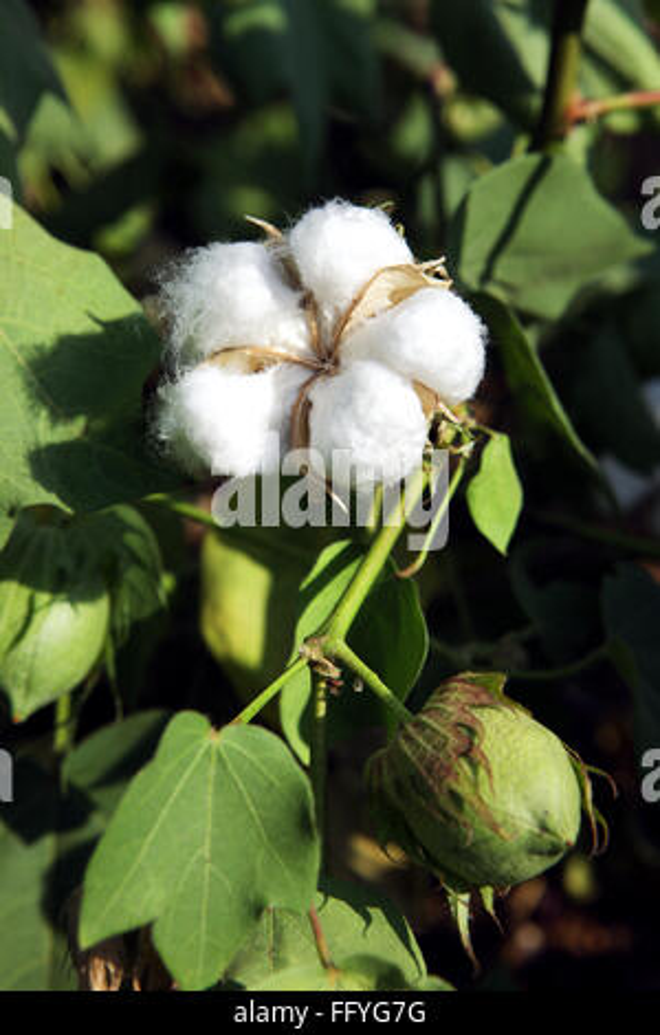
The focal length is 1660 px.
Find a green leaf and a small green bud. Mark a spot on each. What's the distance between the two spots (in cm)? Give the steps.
Green leaf: pixel (212, 851), depth ≈ 36.4 cm
Small green bud: pixel (478, 787), depth ≈ 34.9 cm
Difference in the image plane ≈ 5.9 cm
Depth difference = 36.4 − 34.9 = 1.5 cm
Straight-line distance = √(difference in the image plane² + depth difference²) = √(5.9² + 1.5²) = 6.1 cm
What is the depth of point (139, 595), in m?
0.438
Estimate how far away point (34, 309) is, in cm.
38.8
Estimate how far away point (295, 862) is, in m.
0.365
